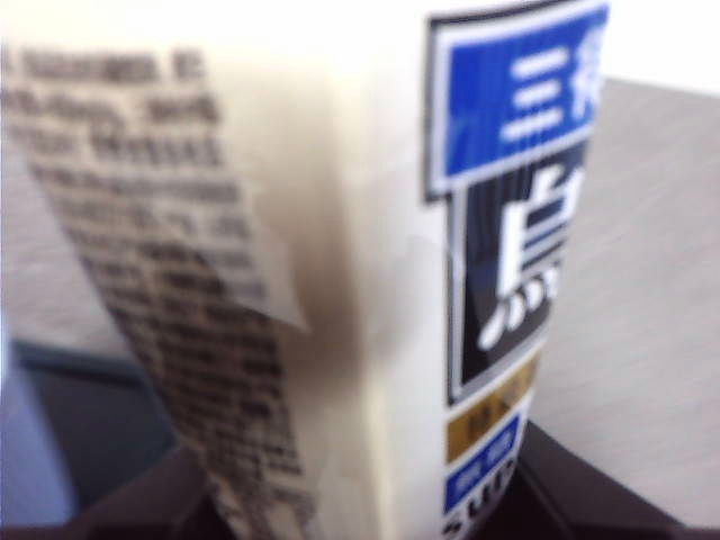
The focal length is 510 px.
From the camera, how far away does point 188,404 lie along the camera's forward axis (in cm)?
6.6

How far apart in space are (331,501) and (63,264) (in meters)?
0.295

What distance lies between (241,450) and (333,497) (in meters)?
0.013

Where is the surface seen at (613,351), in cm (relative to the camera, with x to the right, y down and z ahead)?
(14.4, 4.9, 30.1)

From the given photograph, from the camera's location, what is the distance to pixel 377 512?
0.064 meters

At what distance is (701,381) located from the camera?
29.4cm

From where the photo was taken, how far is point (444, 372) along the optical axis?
0.061 m

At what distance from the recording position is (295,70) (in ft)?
0.145

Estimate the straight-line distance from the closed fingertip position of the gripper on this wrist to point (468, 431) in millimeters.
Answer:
58

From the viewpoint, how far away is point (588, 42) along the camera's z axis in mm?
52

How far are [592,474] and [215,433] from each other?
0.185 ft

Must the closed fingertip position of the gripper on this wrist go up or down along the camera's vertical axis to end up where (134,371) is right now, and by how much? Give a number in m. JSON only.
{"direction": "down", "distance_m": 0.022}

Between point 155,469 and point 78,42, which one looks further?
point 155,469

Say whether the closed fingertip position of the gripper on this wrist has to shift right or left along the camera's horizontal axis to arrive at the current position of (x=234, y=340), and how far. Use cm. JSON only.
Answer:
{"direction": "left", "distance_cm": 1.6}

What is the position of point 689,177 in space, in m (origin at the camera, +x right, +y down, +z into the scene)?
(0.275, -0.079, 0.438)

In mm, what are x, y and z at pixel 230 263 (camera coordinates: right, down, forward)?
(-15, 0, 53)

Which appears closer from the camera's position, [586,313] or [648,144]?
[586,313]

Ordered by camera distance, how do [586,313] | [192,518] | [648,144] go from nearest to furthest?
[192,518]
[586,313]
[648,144]

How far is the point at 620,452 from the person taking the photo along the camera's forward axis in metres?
0.258

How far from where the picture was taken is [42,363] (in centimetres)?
25.4

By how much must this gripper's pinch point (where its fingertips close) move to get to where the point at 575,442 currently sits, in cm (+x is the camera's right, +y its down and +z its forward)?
(10.4, 5.9, 13.6)

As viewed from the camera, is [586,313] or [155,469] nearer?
[155,469]

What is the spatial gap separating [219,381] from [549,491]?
0.161ft

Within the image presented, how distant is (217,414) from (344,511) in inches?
0.79

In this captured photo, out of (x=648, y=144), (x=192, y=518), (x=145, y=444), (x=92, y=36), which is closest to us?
(x=92, y=36)

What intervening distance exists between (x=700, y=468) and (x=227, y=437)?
0.280 m

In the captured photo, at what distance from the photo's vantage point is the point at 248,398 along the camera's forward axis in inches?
2.40
